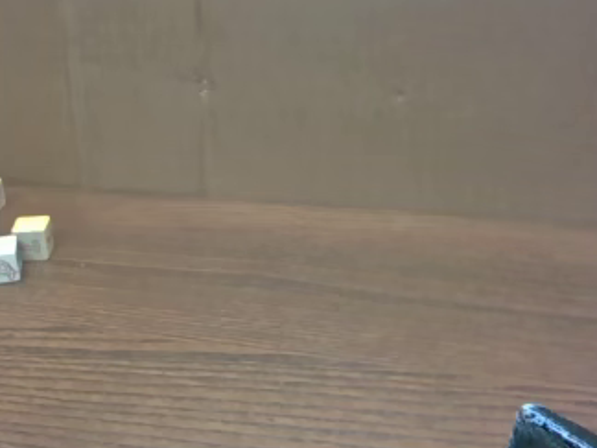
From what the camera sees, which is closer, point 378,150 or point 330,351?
point 330,351

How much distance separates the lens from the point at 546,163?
1.942 feet

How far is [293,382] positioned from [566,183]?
0.36m

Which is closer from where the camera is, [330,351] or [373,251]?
[330,351]

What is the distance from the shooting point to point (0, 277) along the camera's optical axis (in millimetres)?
467

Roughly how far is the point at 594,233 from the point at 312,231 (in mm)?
263

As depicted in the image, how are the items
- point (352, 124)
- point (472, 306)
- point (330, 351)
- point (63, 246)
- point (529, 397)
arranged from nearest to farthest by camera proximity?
point (529, 397), point (330, 351), point (472, 306), point (63, 246), point (352, 124)

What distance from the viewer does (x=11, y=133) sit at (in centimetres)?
64.8

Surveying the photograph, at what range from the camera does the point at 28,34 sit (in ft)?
1.95

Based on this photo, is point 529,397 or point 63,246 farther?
point 63,246

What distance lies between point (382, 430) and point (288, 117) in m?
0.34

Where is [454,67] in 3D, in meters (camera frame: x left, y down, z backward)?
(-0.138, -0.142, -0.563)

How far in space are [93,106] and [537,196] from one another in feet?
1.50

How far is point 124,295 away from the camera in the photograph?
465 mm

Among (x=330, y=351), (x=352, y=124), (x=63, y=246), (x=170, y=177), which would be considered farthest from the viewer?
(x=170, y=177)

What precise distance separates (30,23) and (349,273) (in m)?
0.41

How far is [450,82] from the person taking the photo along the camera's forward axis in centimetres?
56.9

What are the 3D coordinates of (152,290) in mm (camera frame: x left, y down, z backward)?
(119, 54, -473)

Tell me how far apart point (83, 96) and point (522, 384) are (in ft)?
1.61

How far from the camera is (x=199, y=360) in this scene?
1.304ft

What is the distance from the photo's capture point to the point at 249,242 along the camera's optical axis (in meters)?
0.55

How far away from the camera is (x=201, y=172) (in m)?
0.64

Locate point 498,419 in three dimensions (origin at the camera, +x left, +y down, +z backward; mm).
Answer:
(-115, 114, -368)
